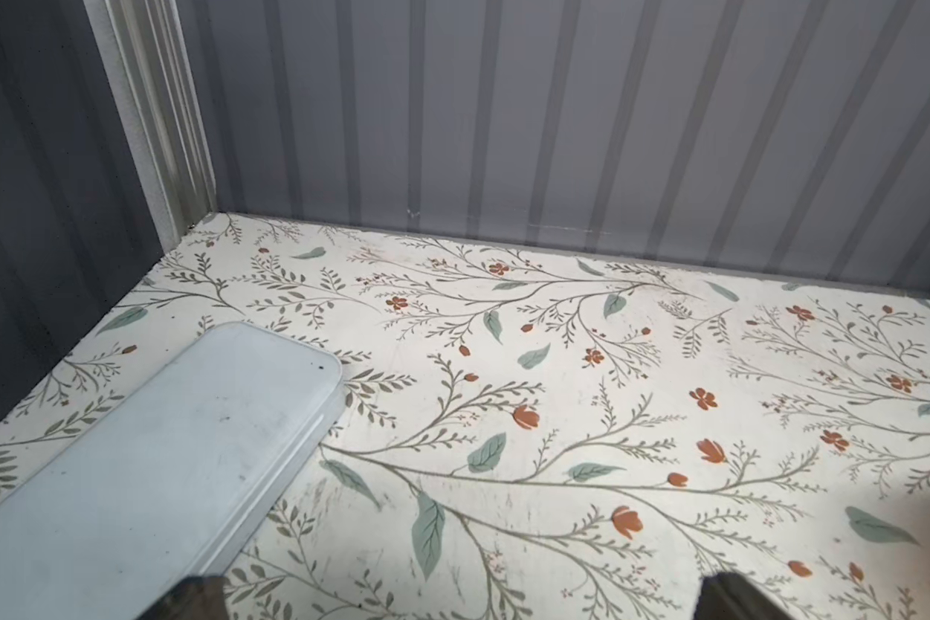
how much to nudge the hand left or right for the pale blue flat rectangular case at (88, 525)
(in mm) Left 143 millimetres.
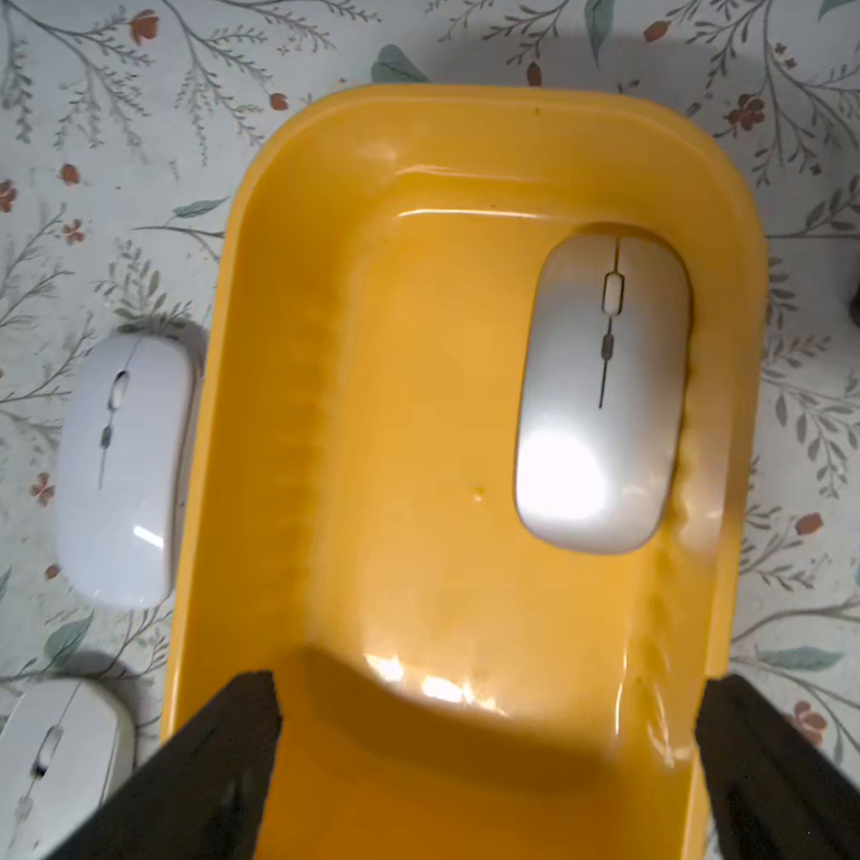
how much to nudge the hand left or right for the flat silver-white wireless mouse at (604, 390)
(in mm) Right 37 millimetres.
